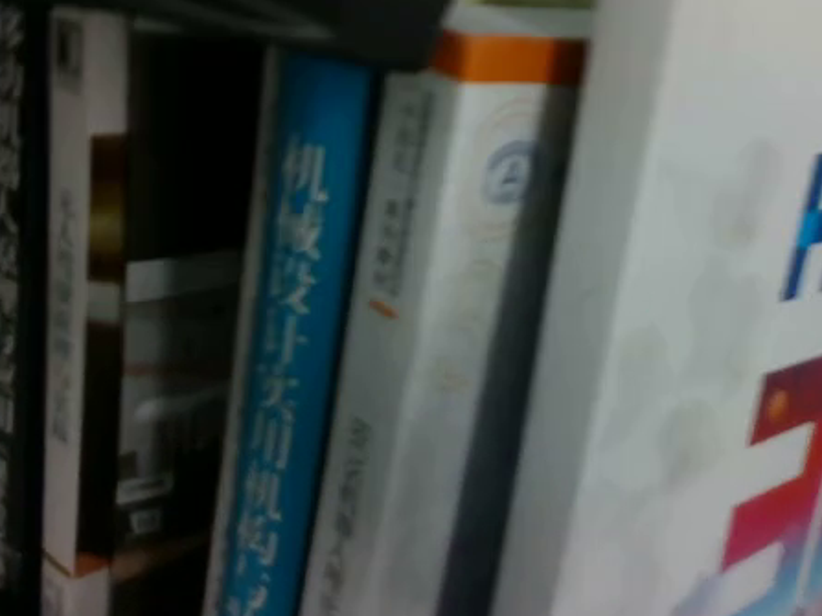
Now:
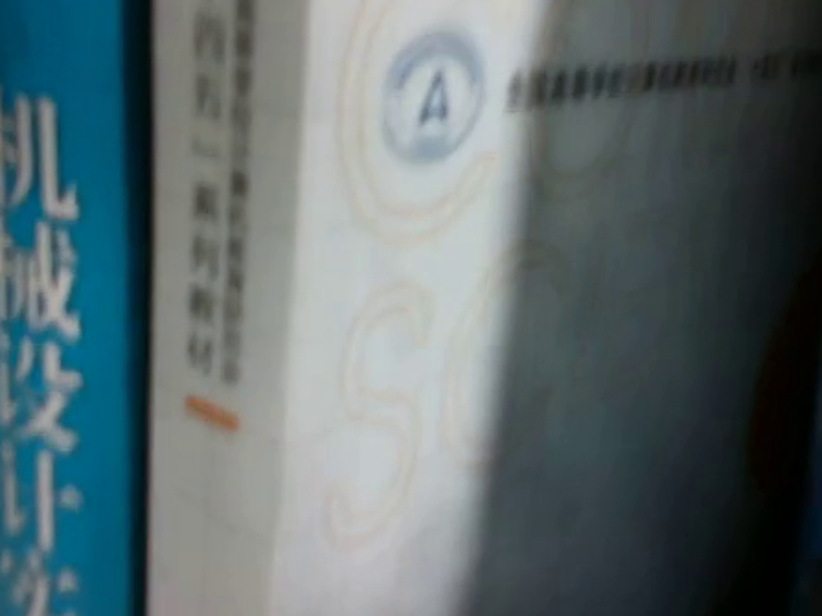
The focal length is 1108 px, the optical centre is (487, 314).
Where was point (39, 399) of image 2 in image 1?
[293, 287]
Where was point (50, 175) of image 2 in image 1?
[316, 181]
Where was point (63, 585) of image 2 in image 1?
[291, 384]
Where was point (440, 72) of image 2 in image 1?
[515, 162]
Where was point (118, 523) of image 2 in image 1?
[325, 356]
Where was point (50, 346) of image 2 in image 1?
[303, 262]
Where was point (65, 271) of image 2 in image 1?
[316, 227]
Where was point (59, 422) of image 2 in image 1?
[302, 300]
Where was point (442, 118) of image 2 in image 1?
[514, 183]
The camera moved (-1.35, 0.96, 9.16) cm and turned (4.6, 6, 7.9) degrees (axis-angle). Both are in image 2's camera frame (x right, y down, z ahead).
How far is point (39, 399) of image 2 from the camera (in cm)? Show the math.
In image 1: (293, 287)
Lens distortion: small
Without the rotation = (293, 287) rotated by (-4.6, -6, -7.9) degrees = (175, 412)
Disparity in x = 175 - 39 = 136 px
Pixels from centre = 175 - 487 = -312 px
Depth = (focal length × move right - pixels from centre × move ahead) / disparity = (1108 × (-1.35) - (-312) × 9.16) / 136 = (-1495.8 - (-2857.92)) / 136 = 1362.12 / 136 = 10.0 cm
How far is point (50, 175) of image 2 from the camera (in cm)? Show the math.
In image 1: (316, 181)
Lens distortion: small
Without the rotation = (316, 181) rotated by (-4.6, -6, -7.9) degrees = (185, 302)
Disparity in x = 185 - 50 = 135 px
Pixels from centre = 185 - 487 = -302 px
Depth = (focal length × move right - pixels from centre × move ahead) / disparity = (1108 × (-1.35) - (-302) × 9.16) / 135 = (-1495.8 - (-2766.32)) / 135 = 1270.52 / 135 = 9.4 cm
